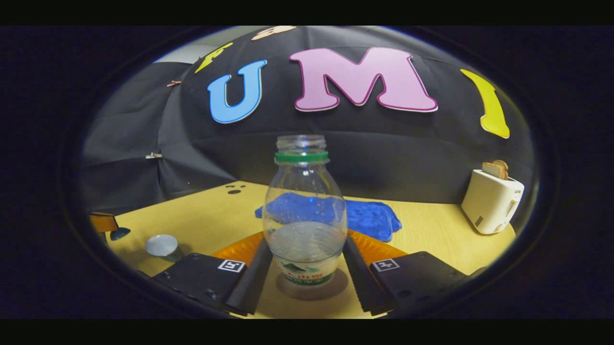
Estimate the distance between the camera and pixel (319, 259). Tell me briefly.
About 10.3 centimeters from the camera.
Checking: how far is pixel (375, 146) from pixel (332, 77)? Tell me briefly.
Approximately 22.3 centimeters.
Depth to pixel (235, 100), please. Tell me briefly.
About 42.7 centimeters.
Tell me the distance from the viewpoint to pixel (304, 231). Tell me briefly.
Roughly 10.2 centimeters.
Find the depth of pixel (180, 152). Answer in a sentence.
I'd say 69.5 centimeters.
Distance, pixel (180, 152) to pixel (293, 176)? Answer in a sentence.
I'd say 100.1 centimeters.
